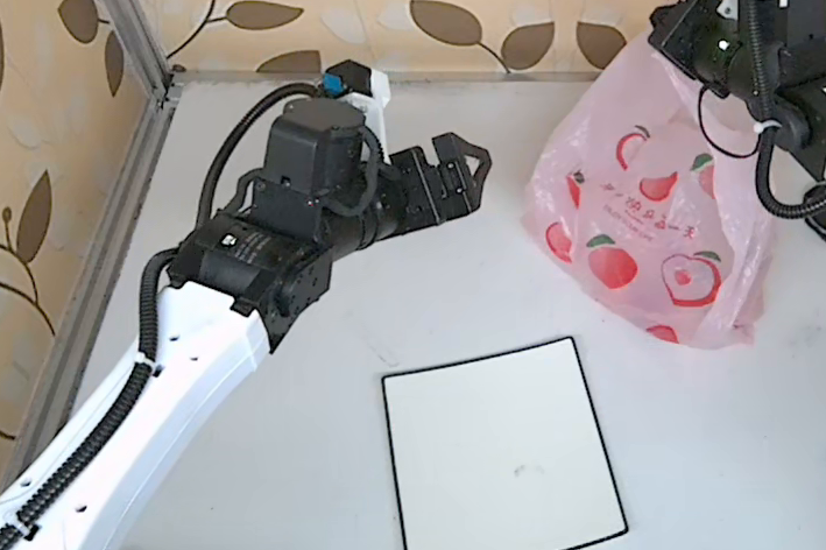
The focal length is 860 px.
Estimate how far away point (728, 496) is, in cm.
86.2
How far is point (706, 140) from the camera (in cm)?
76.0
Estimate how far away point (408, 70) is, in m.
1.260
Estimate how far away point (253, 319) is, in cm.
51.2
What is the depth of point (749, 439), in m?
0.901
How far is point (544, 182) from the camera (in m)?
0.986
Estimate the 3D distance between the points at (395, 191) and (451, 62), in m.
0.591
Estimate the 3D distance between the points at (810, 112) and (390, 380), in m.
0.532
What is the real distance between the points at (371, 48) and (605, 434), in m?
0.636
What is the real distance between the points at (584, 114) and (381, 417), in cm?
39.7
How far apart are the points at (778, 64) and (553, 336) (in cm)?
45.1
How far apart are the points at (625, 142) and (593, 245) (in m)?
0.141
